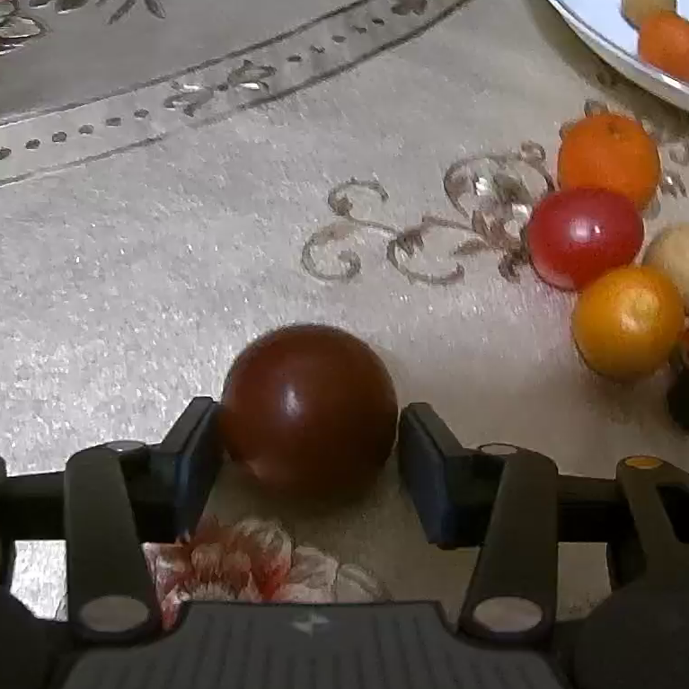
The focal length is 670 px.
Q1. Pick the farther one: the dark maroon round fruit @ (311, 408) or the tomato @ (580, 234).
A1. the tomato

Q2. Can you estimate how wide the dark maroon round fruit @ (311, 408) actually is?
A2. 3.7 cm

